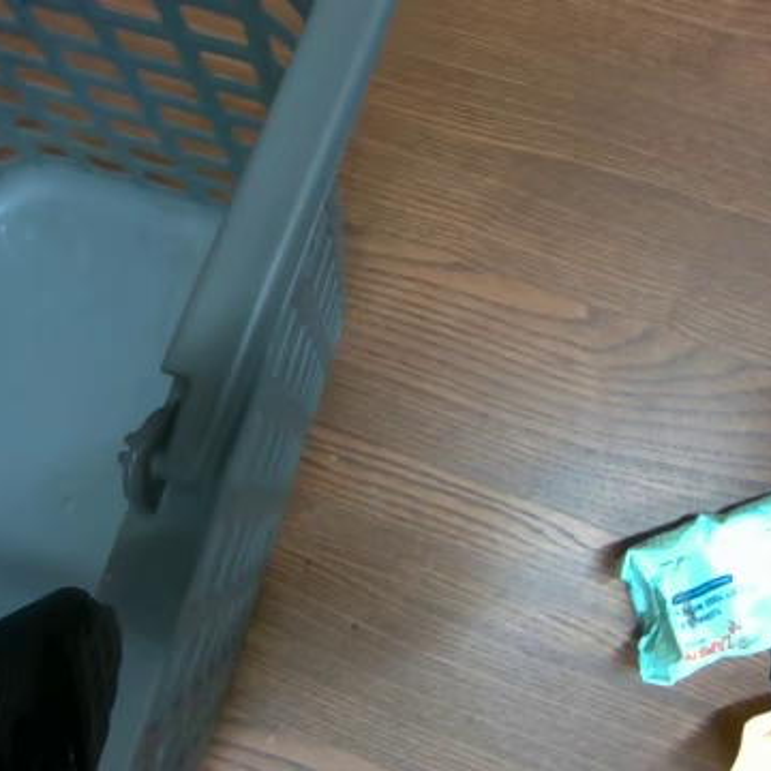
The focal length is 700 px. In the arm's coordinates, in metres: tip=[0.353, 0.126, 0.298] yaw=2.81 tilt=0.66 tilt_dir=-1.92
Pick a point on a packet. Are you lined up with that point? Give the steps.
Packet: pixel (720, 575)
Where the gripper would land if it went straight down: (430, 555)
Error right in the image ≈ 0.153 m
Error up in the image ≈ -0.008 m
Image right, in the arm's axes = (cos(yaw), sin(yaw)) = (cos(2.81), sin(2.81)) = (-0.946, 0.326)
Image up, in the arm's axes = (-sin(yaw), cos(yaw)) = (-0.326, -0.946)
Move = error right · image right + error up · image up = 0.153 · (-0.946, 0.326) + (-0.008) · (-0.326, -0.946) = (-0.142, 0.057) m
New position = tip + move = (0.353, 0.126) + (-0.142, 0.057) = (0.211, 0.183) m
Length of the move = √((-0.142)² + 0.057²) = 0.153 m
Lined up (within 0.02 m)? 0.153 ≥ 0.02, so no
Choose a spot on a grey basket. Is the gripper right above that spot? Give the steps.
Grey basket: pixel (20, 148)
Where the gripper would land if it went straight down: (430, 555)
Error right in the image ≈ -0.230 m
Error up in the image ≈ 0.218 m
Image right, in the arm's axes = (cos(yaw), sin(yaw)) = (cos(2.81), sin(2.81)) = (-0.946, 0.326)
Image up, in the arm's axes = (-sin(yaw), cos(yaw)) = (-0.326, -0.946)
Move = error right · image right + error up · image up = -0.230 · (-0.946, 0.326) + 0.218 · (-0.326, -0.946) = (0.147, -0.281) m
New position = tip + move = (0.353, 0.126) + (0.147, -0.281) = (0.500, -0.155) m
Length of the move = √(0.147² + (-0.281)²) = 0.317 m
Lined up (within 0.02 m)? 0.317 ≥ 0.02, so no
